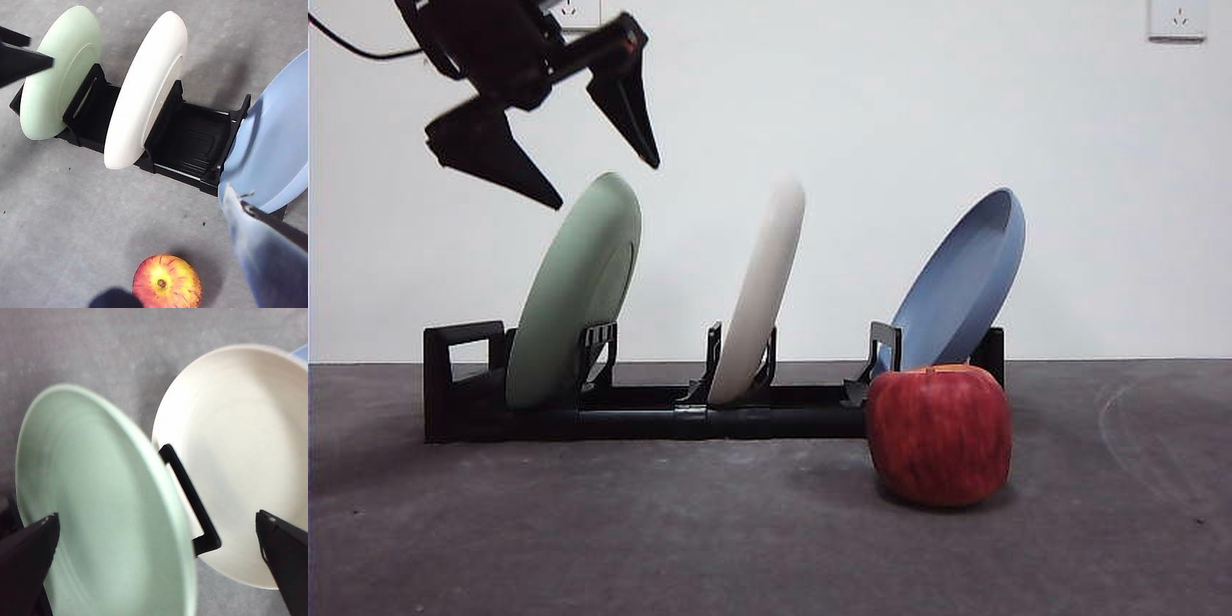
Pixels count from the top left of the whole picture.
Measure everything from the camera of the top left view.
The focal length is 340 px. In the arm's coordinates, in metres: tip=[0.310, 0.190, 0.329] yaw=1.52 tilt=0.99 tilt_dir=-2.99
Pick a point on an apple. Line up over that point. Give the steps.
Apple: at (168, 286)
Spot straight below the gripper: (184, 300)
Offset right in the image ≈ -0.015 m
Offset up in the image ≈ 0.013 m
Image right, in the arm's axes = (cos(yaw), sin(yaw)) = (cos(1.52), sin(1.52)) = (0.051, 0.999)
Image up, in the arm's axes = (-sin(yaw), cos(yaw)) = (-0.999, 0.051)
Move = offset right × image right + offset up × image up = -0.015 × (0.051, 0.999) + 0.013 × (-0.999, 0.051) = (-0.014, -0.014) m
Target = tip + move = (0.310, 0.190) + (-0.014, -0.014) = (0.296, 0.176) m
Length of the move = √((-0.014)² + (-0.014)²) = 0.01980 m
Lined up to begin with (within 0.02 m)? 0.01980 < 0.02, so yes
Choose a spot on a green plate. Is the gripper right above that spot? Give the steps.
Green plate: at (63, 71)
Spot straight below the gripper: (184, 300)
Offset right in the image ≈ -0.108 m
Offset up in the image ≈ 0.247 m
Image right, in the arm's axes = (cos(yaw), sin(yaw)) = (cos(1.52), sin(1.52)) = (0.051, 0.999)
Image up, in the arm's axes = (-sin(yaw), cos(yaw)) = (-0.999, 0.051)
Move = offset right × image right + offset up × image up = -0.108 × (0.051, 0.999) + 0.247 × (-0.999, 0.051) = (-0.252, -0.095) m
Target = tip + move = (0.310, 0.190) + (-0.252, -0.095) = (0.058, 0.095) m
Length of the move = √((-0.252)² + (-0.095)²) = 0.269 m
Lined up (within 0.02 m)? 0.269 ≥ 0.02, so no
